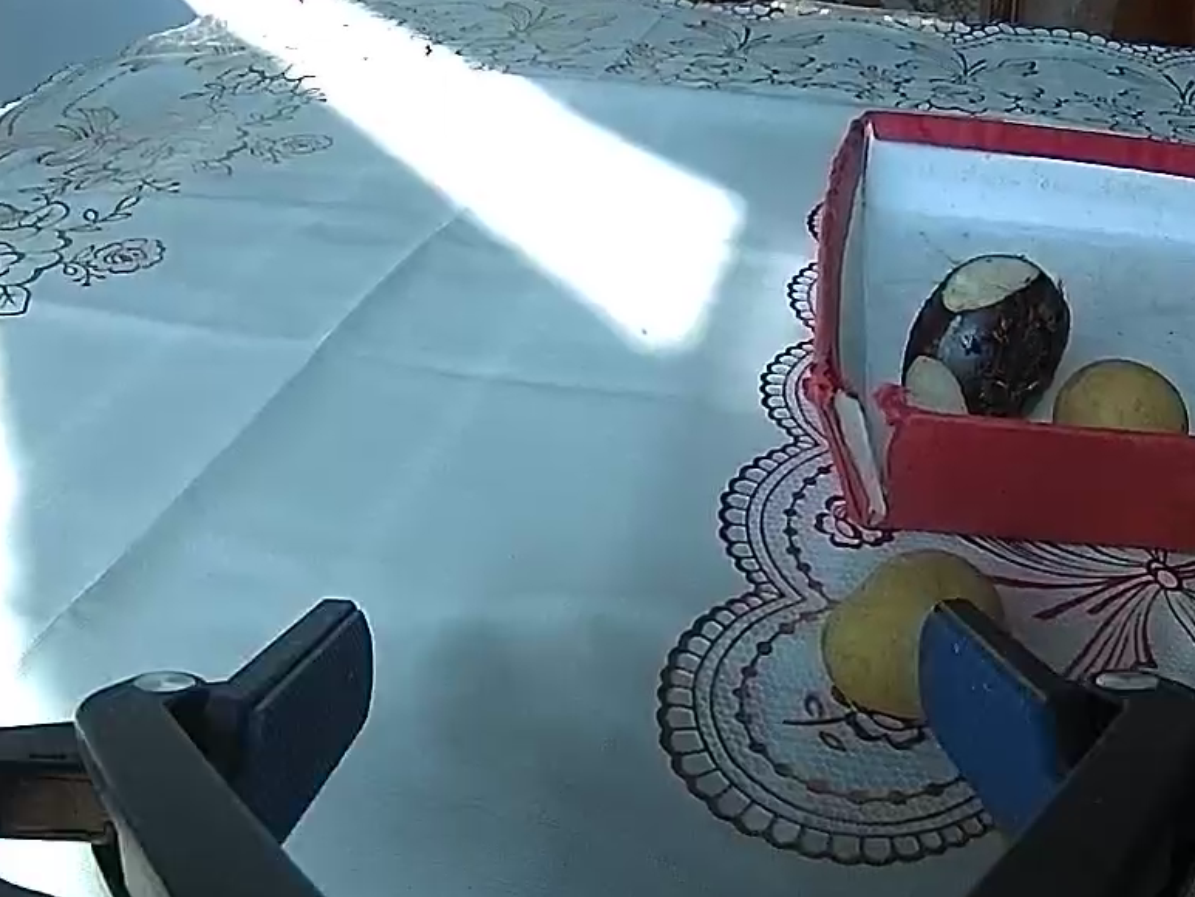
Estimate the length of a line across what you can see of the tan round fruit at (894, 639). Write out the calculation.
Actual size ~ 3.1 cm
Opposite edges: (847, 702), (958, 557)
Size in the image = sqrt((958 - 847)**2 + (702 - 557)**2) = 183 px
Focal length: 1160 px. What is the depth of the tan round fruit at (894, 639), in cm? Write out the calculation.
Depth = focal length * actual size / size in the image = 1160 * 3.1 / 183 = 19.7 cm
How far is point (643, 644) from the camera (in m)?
0.20
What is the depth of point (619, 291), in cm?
32.9
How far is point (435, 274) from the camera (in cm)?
33.6
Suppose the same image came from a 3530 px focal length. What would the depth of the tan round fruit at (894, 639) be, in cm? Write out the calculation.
Depth = focal length * actual size / size in the image = 3530 * 3.1 / 183 = 59.8 cm
